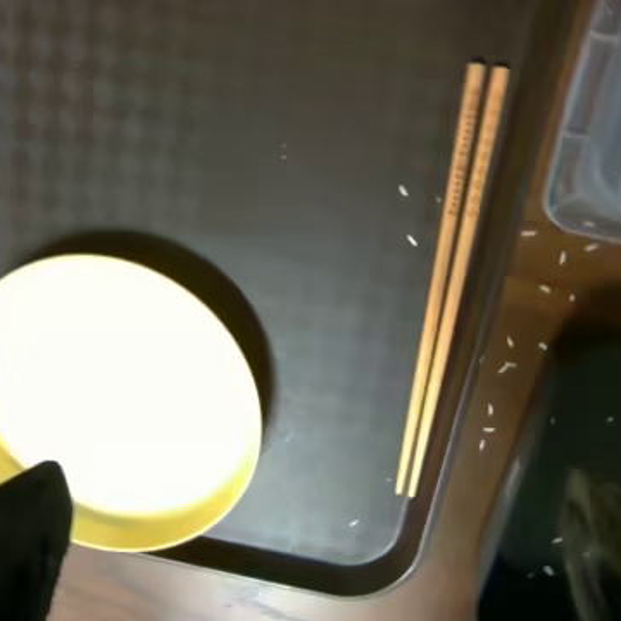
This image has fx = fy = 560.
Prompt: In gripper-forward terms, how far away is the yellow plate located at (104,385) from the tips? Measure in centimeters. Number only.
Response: 21.3

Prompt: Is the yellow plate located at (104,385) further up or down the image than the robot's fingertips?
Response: up

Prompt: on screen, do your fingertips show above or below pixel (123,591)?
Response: above

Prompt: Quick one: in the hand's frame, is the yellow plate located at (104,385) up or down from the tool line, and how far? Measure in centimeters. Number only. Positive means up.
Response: -11.0

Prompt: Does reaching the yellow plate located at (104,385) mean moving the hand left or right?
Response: left

